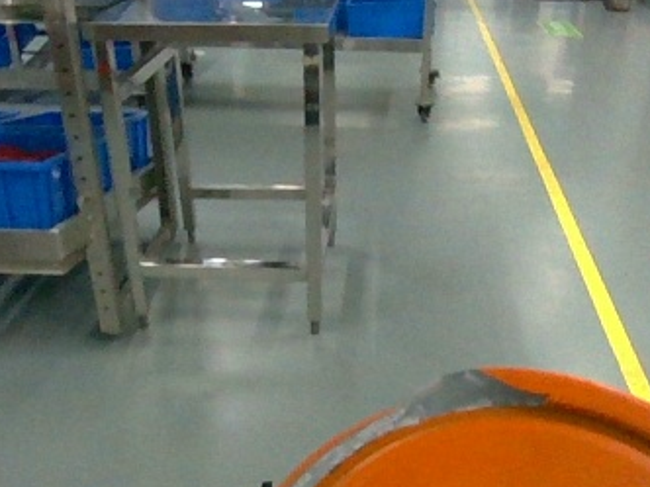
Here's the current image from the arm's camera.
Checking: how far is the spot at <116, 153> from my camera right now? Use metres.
Roughly 1.94 m from the viewpoint.
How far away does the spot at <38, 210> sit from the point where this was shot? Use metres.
About 1.83 m from the camera.
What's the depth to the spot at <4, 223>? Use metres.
Around 1.84 m.
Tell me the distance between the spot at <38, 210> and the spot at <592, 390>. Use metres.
Close to 1.89 m.
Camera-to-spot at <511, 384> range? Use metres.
The depth is 0.07 m.
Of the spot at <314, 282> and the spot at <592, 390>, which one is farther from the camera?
That's the spot at <314, 282>.
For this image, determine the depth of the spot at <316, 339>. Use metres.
2.10 m from the camera.
